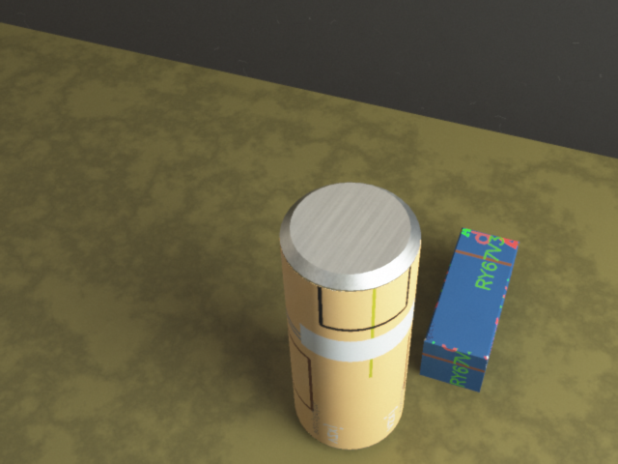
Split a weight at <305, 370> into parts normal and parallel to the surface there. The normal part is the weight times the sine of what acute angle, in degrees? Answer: 0°
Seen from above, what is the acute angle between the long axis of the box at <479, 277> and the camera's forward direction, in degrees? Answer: 23°
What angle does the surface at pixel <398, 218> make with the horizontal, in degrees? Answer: 0°
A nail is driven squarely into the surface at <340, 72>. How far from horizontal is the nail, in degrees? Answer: 0°
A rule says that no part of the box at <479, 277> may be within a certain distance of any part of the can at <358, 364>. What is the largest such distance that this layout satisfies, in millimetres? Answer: 13mm
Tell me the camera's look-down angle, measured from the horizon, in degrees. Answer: 50°
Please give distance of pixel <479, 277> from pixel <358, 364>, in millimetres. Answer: 112mm
